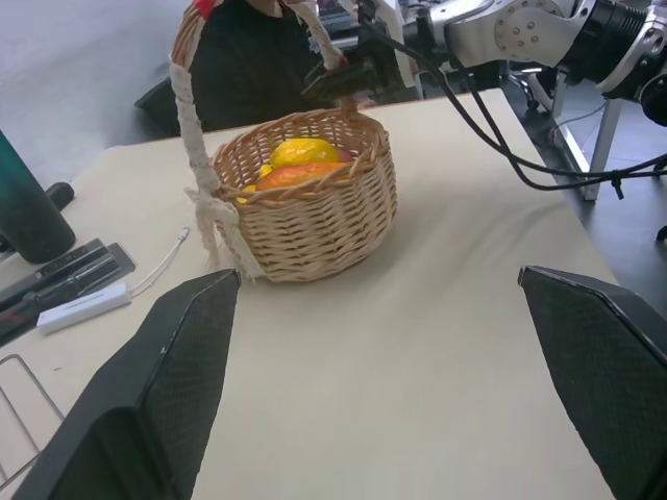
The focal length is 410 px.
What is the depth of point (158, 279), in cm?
50.3
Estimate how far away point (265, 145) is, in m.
0.503
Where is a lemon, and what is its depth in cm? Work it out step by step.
Pixel: (295, 151)
Opposite edges: (271, 155), (334, 147)
Apparent span = √((334 − 271)² + (155 − 147)²) = 64 px
True span ≈ 6.9 cm
Depth = focal length × true span ÷ apparent span = 410 × 6.9 ÷ 64 = 44.2 cm
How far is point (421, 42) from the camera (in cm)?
35.7
